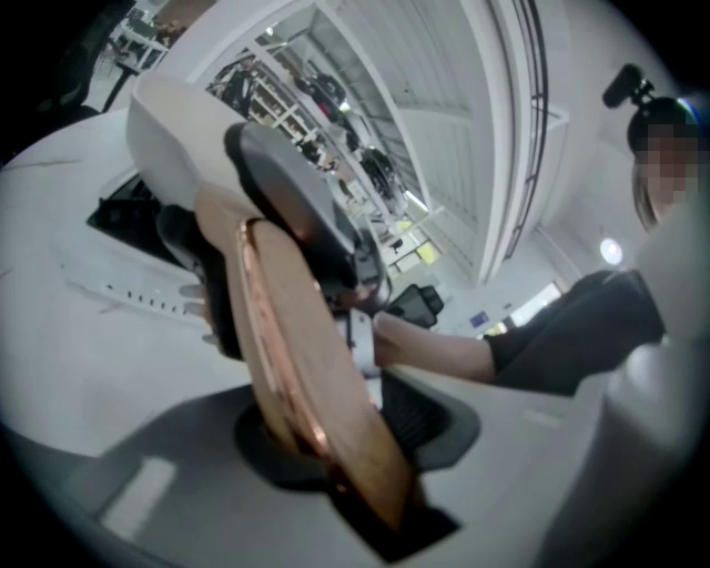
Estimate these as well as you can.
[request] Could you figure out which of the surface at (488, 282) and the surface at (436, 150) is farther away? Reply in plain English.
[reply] The surface at (488, 282), I'd say.
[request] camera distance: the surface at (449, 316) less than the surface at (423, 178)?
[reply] No
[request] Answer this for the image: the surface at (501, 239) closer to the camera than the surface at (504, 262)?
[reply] Yes
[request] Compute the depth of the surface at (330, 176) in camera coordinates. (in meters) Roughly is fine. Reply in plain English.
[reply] Roughly 1.3 m.
